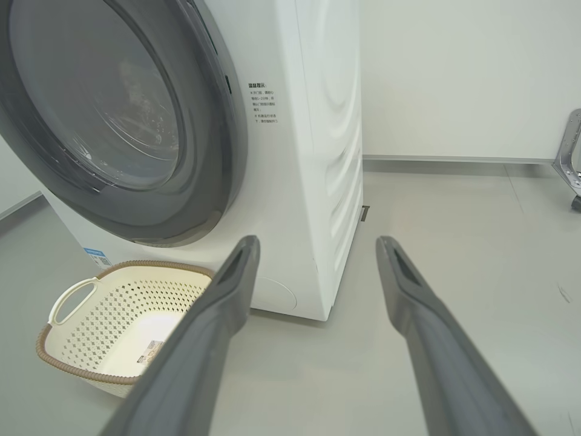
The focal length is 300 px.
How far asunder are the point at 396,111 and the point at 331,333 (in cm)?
71.2

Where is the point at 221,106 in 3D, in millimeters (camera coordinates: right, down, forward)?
(-79, -126, 348)

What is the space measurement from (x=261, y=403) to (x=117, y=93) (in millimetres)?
544

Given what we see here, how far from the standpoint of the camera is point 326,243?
534 mm

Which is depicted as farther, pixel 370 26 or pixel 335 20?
pixel 370 26

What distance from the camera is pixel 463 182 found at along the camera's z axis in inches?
37.98

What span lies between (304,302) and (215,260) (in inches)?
7.51

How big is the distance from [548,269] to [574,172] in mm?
417

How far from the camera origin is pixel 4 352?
0.67 m

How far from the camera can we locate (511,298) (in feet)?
1.89

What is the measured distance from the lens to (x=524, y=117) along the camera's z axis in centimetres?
82.7

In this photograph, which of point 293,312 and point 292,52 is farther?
point 293,312

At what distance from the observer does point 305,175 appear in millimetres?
409

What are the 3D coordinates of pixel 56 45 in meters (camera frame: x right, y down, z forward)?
(-0.321, -0.236, 0.420)

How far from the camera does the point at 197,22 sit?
31.4 centimetres

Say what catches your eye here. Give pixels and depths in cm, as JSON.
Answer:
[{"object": "basket", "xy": [101, 303], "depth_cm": 62.4}]

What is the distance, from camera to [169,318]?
68.0 cm

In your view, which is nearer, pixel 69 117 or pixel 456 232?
pixel 69 117
